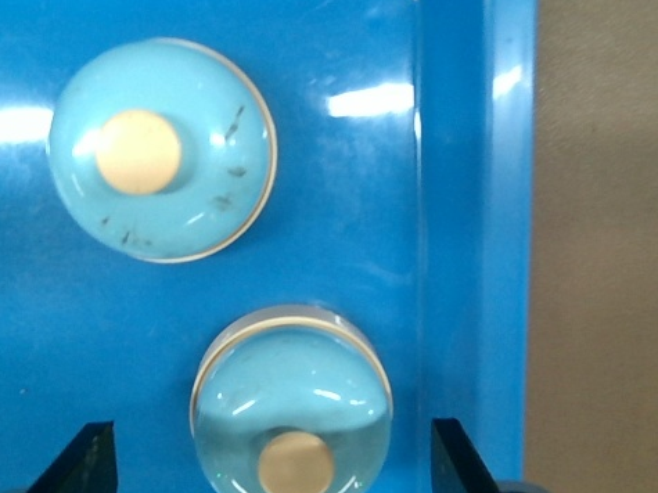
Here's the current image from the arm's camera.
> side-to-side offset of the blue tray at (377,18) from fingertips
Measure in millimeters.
right by 32
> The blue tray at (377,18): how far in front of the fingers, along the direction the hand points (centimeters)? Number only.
1.5
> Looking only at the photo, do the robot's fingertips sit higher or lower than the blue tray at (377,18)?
lower
